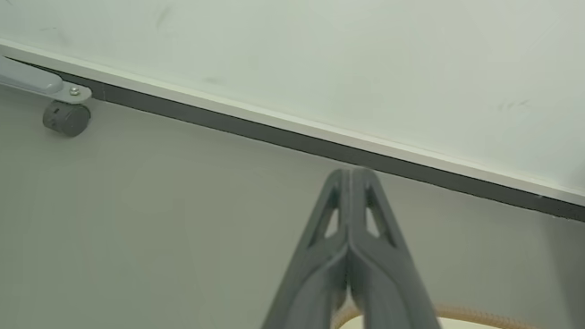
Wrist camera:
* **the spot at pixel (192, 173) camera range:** 70.0 centimetres
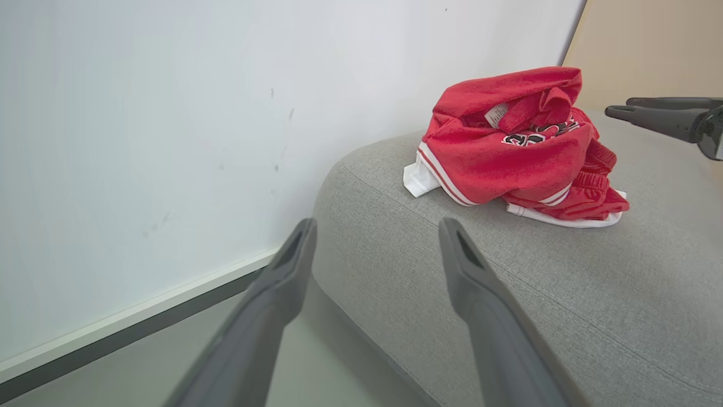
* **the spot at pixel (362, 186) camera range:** 41.1 centimetres
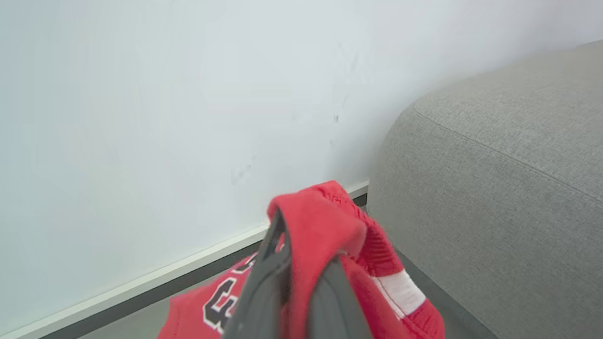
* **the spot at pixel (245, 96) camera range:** 44.1 centimetres
